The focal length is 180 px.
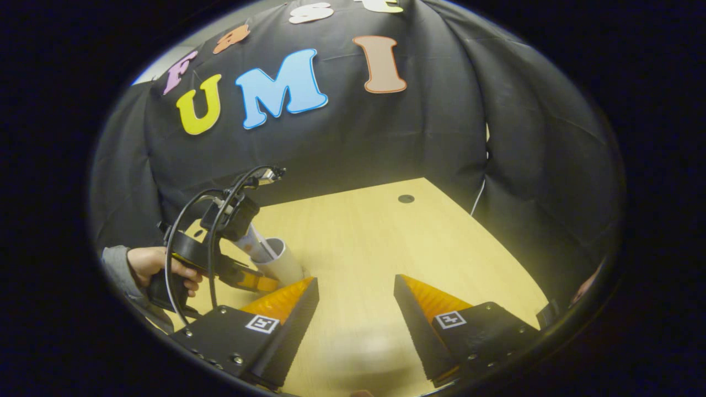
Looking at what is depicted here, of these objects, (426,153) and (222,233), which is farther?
(426,153)

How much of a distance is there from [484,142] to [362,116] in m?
0.46

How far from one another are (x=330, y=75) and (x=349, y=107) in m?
0.16

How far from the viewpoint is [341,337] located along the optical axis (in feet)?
0.75

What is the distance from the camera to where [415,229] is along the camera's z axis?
45.7cm

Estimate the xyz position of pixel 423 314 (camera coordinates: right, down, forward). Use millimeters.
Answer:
(44, 78, 84)

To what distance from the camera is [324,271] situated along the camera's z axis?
38.4 cm

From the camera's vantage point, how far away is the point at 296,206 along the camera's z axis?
0.68 metres

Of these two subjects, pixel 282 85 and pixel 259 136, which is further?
pixel 259 136

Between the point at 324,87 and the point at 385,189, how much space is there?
0.49 m

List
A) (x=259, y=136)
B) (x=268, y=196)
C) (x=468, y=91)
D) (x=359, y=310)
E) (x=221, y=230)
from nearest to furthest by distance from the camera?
(x=221, y=230), (x=359, y=310), (x=468, y=91), (x=259, y=136), (x=268, y=196)

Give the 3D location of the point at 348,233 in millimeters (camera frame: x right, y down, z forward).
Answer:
(-13, 96, 495)

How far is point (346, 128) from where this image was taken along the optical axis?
0.58 metres

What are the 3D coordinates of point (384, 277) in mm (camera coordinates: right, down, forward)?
(68, 177, 346)

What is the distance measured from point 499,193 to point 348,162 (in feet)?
1.85

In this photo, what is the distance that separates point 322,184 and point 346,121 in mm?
298

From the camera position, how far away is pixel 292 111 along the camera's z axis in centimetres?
54.0

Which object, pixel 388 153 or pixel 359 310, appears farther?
pixel 388 153

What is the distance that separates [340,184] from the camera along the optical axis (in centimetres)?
70.6

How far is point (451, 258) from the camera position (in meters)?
0.34

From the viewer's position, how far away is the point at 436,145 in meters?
0.57

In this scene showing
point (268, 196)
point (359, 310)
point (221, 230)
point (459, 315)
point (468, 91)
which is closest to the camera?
point (459, 315)

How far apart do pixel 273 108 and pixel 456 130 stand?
0.68 m
